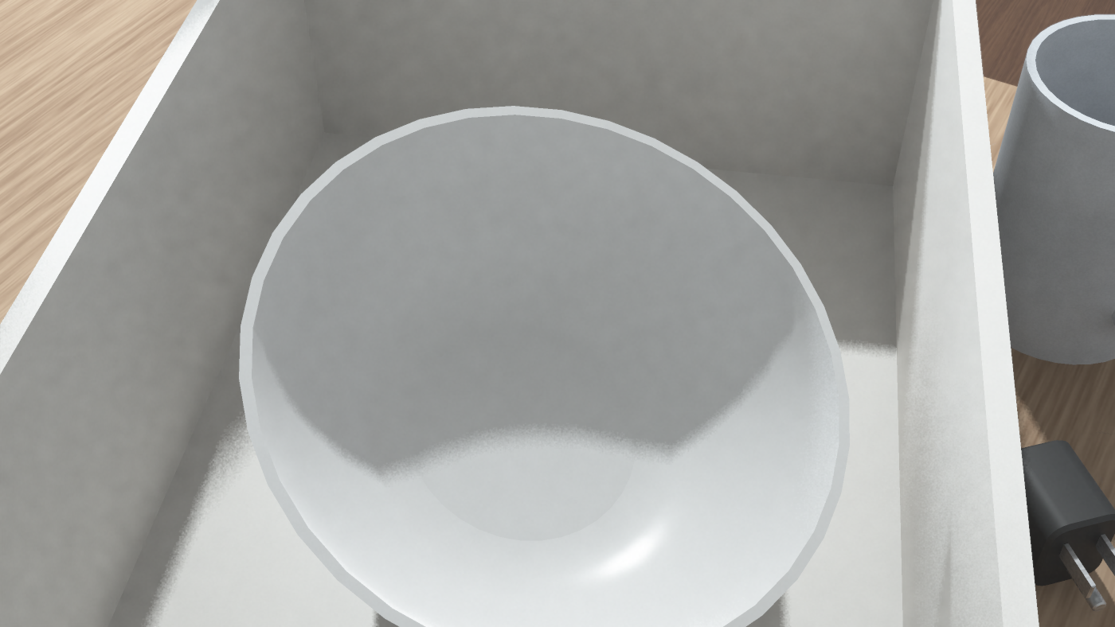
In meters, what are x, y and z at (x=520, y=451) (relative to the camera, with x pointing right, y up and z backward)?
(-0.010, -0.039, -0.392)

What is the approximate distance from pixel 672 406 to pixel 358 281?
9.8 cm

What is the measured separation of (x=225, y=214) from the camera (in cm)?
50.0

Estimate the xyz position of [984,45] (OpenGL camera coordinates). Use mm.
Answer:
(526, 330, -1719)

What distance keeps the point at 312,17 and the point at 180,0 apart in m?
0.153

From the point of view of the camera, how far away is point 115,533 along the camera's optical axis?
0.434 meters

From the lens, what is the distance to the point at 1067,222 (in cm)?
47.4

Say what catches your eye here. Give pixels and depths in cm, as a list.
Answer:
- bowl (542, 380): 40.4 cm

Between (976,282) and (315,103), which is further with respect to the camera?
(315,103)

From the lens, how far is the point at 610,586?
372mm

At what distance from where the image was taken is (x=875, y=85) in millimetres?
550

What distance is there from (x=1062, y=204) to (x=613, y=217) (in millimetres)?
165

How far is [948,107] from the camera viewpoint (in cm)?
45.6

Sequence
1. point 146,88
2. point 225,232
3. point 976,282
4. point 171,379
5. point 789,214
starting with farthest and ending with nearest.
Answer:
point 789,214 > point 225,232 > point 171,379 > point 146,88 > point 976,282

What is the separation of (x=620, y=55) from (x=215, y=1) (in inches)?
6.50

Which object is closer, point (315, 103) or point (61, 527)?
point (61, 527)

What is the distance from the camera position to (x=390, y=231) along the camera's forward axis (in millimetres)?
393

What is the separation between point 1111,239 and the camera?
0.472 m
